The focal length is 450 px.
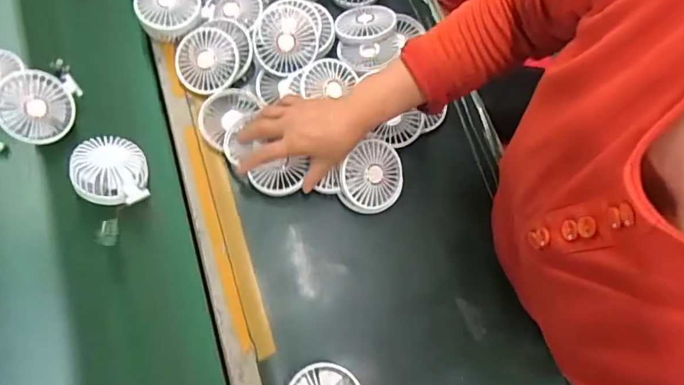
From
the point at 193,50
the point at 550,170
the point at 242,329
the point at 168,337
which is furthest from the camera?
the point at 168,337

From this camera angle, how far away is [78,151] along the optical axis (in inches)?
21.03

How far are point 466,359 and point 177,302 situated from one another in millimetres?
470

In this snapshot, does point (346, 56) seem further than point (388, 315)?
Yes

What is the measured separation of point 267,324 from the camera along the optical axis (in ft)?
1.755

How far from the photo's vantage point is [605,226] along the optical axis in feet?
0.879

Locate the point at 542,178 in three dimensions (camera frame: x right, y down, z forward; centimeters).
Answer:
(13.6, -0.9, 32.0)

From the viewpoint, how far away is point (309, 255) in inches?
22.57

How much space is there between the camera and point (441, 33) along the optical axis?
1.550ft

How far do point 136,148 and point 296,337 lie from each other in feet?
1.035

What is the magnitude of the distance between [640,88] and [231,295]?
0.452m

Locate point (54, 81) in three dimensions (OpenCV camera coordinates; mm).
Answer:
(-372, -144, 572)

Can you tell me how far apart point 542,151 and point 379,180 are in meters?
0.278

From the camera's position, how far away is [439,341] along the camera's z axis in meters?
0.567

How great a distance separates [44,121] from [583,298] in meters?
0.631

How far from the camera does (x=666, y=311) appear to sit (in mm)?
226

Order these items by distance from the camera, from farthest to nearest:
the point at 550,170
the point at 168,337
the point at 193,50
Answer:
the point at 168,337, the point at 193,50, the point at 550,170

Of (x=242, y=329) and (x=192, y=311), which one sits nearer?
(x=242, y=329)

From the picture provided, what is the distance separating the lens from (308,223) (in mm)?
578

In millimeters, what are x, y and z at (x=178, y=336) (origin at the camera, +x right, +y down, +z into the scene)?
(-270, 238, 723)

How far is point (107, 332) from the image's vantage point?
0.669 metres

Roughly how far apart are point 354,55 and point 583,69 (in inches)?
16.10
